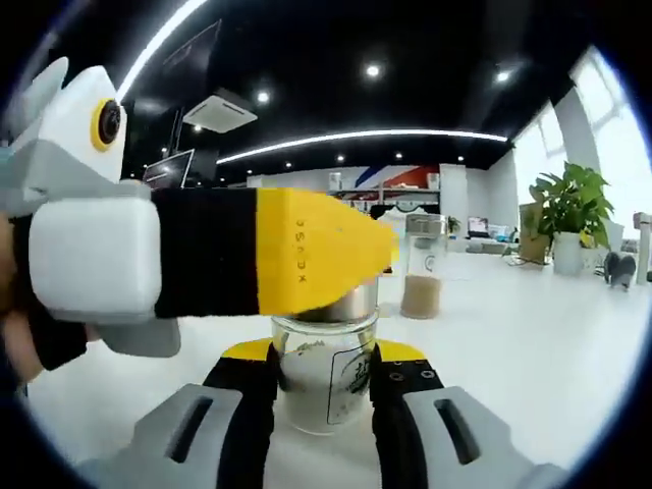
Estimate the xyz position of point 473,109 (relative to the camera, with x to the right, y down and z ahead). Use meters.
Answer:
(2.481, -2.231, 2.371)

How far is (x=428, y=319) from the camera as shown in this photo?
222 mm

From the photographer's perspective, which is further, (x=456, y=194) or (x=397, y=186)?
(x=397, y=186)

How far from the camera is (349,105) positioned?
3040 mm

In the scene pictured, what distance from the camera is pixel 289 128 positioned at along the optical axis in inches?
152.74

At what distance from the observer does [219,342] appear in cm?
16.7

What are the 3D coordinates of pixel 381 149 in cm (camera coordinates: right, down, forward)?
(143.2, -233.9, 479.8)

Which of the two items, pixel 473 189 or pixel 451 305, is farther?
pixel 473 189

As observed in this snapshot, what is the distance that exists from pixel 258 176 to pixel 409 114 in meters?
4.213

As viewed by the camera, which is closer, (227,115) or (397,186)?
(227,115)

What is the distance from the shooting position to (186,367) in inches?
4.73

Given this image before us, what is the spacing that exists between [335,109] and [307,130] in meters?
0.971

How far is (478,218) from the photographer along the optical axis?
2529mm

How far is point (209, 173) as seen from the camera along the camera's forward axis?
1.705 meters

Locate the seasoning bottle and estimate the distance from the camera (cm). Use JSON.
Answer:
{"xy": [324, 372], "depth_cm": 7.1}

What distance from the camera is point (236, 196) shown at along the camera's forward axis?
41mm

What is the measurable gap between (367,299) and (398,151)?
18.129 ft
